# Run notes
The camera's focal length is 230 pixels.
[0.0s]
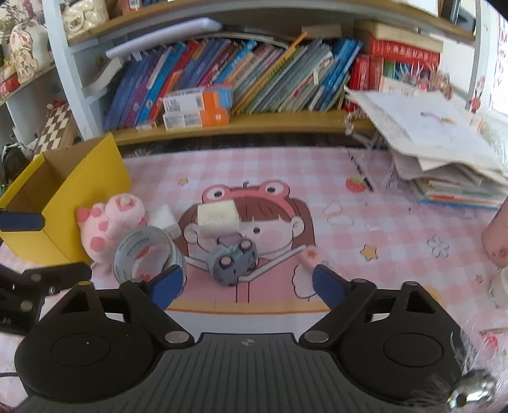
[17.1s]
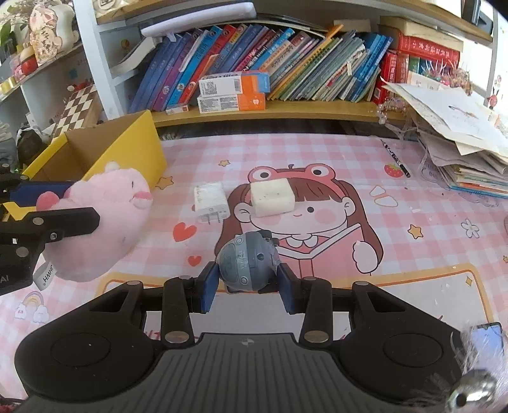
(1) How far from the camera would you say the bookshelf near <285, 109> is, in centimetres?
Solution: 47.1
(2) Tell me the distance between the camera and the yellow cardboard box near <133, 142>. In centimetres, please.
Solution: 31.6
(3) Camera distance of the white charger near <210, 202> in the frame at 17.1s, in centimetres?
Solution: 30.8
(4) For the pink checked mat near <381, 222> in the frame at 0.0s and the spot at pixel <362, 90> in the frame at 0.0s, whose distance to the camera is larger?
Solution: spot at pixel <362, 90> in the frame at 0.0s
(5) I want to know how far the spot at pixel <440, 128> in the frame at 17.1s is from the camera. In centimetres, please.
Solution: 22.4
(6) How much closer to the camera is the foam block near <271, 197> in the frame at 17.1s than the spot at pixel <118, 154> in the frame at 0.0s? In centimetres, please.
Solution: 8.2
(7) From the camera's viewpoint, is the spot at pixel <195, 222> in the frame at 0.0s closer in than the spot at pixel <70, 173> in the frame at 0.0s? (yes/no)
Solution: Yes.
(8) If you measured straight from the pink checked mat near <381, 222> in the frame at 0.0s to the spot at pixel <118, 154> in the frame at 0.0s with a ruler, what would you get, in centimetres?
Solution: 46.0
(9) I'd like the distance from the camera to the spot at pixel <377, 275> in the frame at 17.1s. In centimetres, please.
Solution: 23.6
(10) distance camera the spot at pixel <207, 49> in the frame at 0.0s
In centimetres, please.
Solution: 41.7
